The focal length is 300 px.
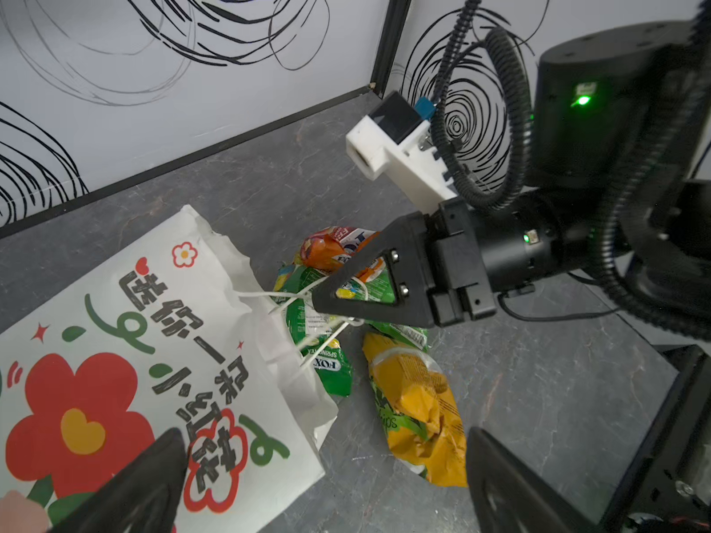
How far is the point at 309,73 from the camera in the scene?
578 millimetres

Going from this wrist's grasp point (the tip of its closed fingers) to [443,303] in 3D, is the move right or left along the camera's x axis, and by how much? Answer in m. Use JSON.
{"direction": "right", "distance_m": 0.060}

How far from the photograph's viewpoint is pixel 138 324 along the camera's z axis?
19.9cm

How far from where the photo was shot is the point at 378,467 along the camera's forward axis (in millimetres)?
340

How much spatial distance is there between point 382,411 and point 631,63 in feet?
1.012

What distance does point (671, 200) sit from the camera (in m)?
0.155

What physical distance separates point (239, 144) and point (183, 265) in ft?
1.288

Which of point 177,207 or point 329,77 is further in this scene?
point 329,77

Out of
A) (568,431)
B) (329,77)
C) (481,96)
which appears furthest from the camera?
(329,77)

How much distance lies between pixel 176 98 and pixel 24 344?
0.392 meters

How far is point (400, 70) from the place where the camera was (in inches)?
26.76

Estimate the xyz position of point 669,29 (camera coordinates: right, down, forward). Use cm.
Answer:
(14.1, -10.1, 15.1)

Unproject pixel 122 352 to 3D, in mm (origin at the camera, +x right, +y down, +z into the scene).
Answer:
(-165, 57, 195)

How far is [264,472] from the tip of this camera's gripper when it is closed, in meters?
0.102

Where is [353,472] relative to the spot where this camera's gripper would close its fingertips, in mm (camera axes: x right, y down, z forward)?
(6, 164, 238)

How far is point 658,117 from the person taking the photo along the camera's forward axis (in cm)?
14.4

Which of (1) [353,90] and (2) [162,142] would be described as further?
(1) [353,90]

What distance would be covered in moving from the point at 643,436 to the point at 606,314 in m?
0.162

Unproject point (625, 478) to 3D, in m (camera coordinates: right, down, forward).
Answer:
(0.328, 0.243, 0.396)

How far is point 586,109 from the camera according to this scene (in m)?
0.153

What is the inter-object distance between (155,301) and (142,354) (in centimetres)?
3.5

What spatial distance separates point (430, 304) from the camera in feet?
0.603

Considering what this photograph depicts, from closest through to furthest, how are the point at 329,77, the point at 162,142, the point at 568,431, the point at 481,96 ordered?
1. the point at 568,431
2. the point at 162,142
3. the point at 481,96
4. the point at 329,77

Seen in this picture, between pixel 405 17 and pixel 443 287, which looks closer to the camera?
pixel 443 287

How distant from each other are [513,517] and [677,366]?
0.632m

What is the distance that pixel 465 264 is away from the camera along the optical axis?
0.171 metres

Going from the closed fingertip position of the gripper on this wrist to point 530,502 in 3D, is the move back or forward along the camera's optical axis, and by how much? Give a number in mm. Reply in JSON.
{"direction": "back", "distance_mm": 25}
